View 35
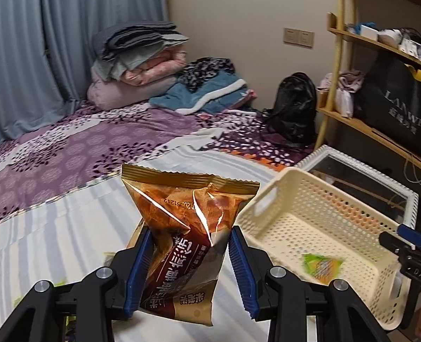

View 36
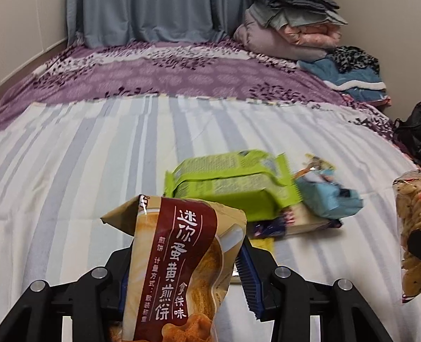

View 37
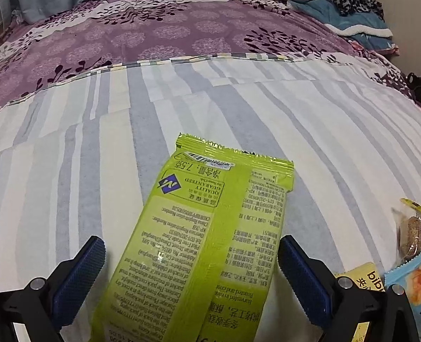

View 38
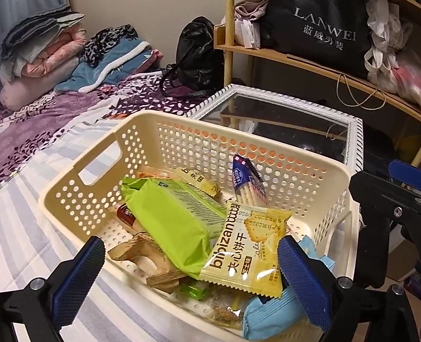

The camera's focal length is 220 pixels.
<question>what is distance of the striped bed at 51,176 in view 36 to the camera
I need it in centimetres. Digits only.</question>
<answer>25.9</answer>
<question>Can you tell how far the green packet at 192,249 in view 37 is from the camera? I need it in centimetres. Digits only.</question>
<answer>9.8</answer>
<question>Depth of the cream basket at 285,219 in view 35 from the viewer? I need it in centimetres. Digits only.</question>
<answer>41.1</answer>
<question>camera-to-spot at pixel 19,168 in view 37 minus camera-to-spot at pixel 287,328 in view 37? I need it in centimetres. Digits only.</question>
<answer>5.3</answer>
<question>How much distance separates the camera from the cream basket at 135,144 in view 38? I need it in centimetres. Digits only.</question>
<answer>29.0</answer>
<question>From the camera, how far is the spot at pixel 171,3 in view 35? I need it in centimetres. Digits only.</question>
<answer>137.5</answer>
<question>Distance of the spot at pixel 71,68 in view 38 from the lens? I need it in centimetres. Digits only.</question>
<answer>99.2</answer>
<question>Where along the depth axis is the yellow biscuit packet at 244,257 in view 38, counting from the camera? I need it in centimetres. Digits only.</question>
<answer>13.5</answer>
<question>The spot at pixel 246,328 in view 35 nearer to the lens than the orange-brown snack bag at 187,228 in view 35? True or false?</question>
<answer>false</answer>
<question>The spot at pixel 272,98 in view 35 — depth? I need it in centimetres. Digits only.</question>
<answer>118.5</answer>
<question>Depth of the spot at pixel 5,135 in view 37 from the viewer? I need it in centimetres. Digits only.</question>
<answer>22.2</answer>
